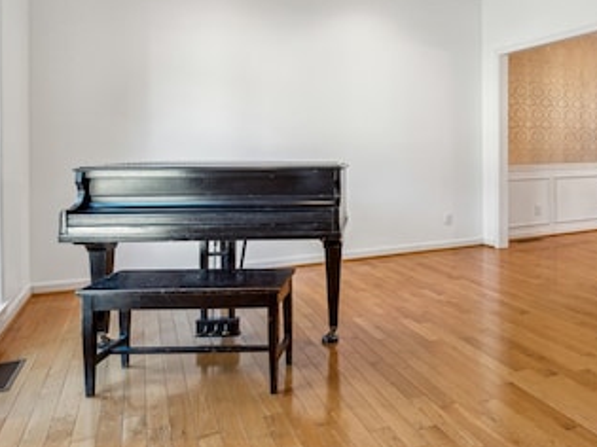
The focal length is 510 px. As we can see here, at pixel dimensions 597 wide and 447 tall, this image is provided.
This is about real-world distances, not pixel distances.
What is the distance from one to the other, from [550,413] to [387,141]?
332 cm

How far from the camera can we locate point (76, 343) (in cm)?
327

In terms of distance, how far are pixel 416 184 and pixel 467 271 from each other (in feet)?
3.76

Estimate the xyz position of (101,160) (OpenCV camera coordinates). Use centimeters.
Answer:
(-142, -52, 425)

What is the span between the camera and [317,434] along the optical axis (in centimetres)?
207

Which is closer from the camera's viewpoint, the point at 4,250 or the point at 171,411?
the point at 171,411

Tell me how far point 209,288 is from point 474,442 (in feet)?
4.15

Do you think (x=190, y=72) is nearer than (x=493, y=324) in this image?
No

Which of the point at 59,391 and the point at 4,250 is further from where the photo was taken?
the point at 4,250

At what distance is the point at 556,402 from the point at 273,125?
3.24 m

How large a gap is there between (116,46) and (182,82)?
0.53 m

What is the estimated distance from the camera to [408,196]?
5039 mm

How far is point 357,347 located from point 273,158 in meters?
2.22

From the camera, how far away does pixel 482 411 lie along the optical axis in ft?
6.78

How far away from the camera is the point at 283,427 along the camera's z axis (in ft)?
7.06

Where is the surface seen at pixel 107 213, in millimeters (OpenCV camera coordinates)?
(-879, -76, 2748)

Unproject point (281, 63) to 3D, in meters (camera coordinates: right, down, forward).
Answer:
(-0.13, -1.43, 4.51)

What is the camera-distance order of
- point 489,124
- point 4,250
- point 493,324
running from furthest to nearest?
point 489,124
point 4,250
point 493,324

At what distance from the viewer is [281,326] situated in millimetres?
3207

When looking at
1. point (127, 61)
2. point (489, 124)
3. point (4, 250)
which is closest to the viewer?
point (4, 250)

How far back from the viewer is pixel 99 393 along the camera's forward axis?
262cm

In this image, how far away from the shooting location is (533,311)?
3154mm

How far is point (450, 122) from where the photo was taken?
5.08 metres
